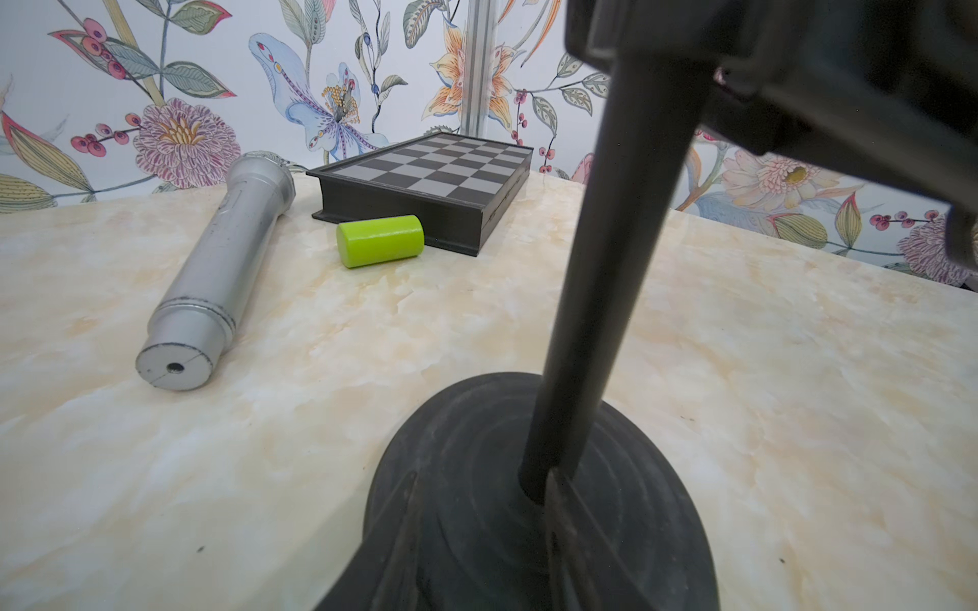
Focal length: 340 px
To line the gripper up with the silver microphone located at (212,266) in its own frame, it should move 14.0 centimeters to the left and 2.2 centimeters up.
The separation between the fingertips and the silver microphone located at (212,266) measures 17.5 centimeters.
